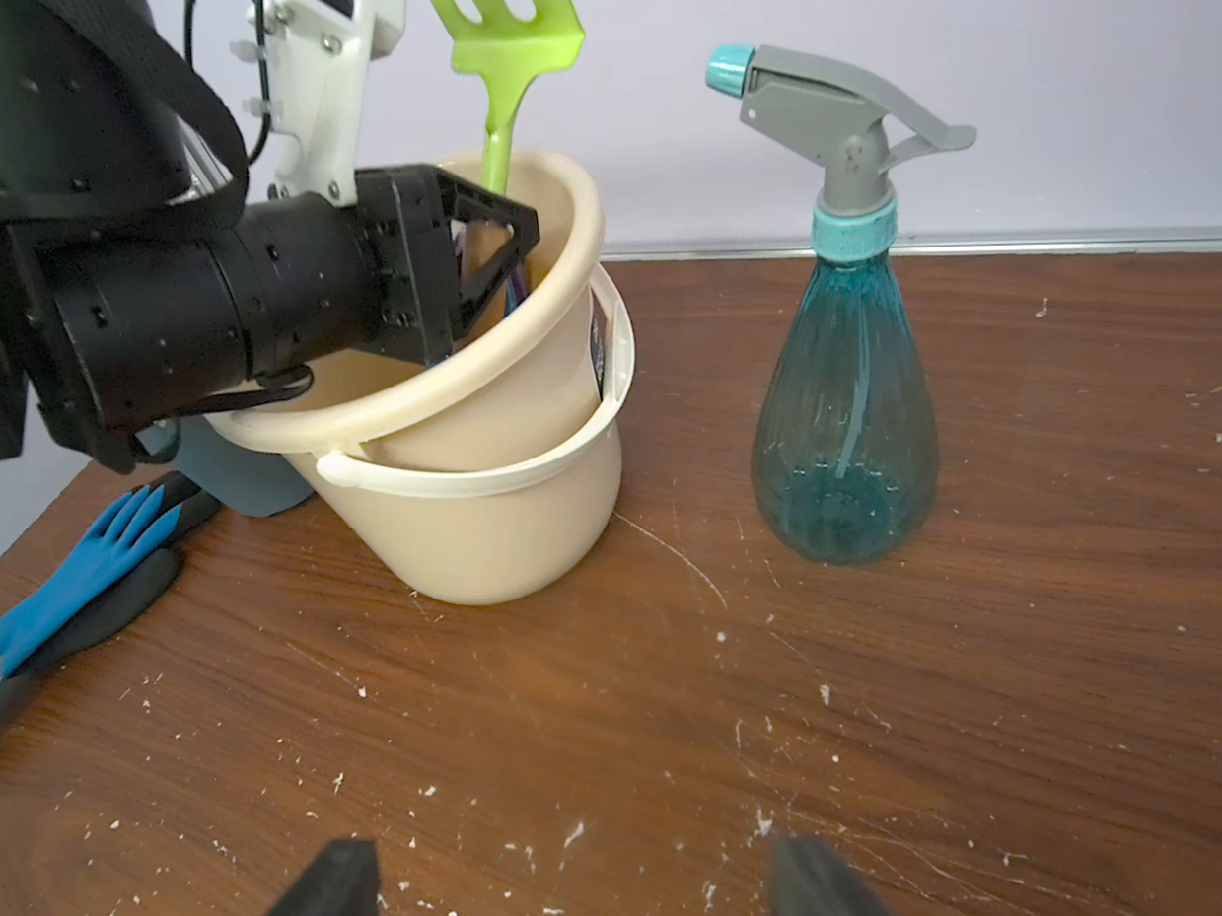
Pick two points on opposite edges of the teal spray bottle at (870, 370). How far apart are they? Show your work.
Real span ≈ 21.7 cm
Opposite edges: (836, 61), (890, 549)
Span in the image = sqrt((890 - 836)^2 + (549 - 61)^2) = 491 px
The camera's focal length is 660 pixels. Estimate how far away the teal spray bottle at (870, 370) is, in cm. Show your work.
Depth = focal length * real span / span in the image = 660 * 21.7 / 491 = 29.2 cm
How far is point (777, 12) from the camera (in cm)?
45.5
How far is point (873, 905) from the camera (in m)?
0.08
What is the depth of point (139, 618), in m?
0.52
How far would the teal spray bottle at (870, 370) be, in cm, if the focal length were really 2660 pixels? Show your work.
Depth = focal length * real span / span in the image = 2660 * 21.7 / 491 = 117.6 cm
